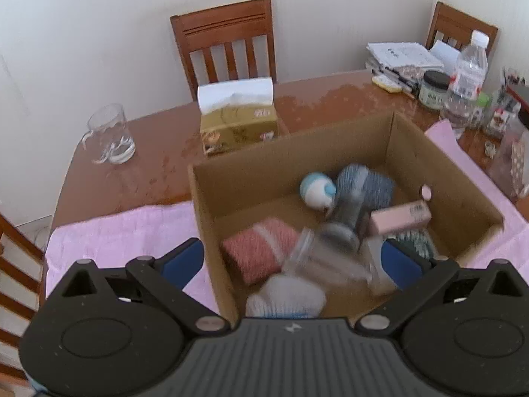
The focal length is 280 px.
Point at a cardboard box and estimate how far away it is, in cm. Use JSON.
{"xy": [228, 128], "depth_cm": 44.3}
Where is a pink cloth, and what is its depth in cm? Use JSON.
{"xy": [150, 230], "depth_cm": 35.8}
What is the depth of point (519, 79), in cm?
40.3
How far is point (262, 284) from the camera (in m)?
0.305
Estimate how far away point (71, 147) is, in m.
0.995
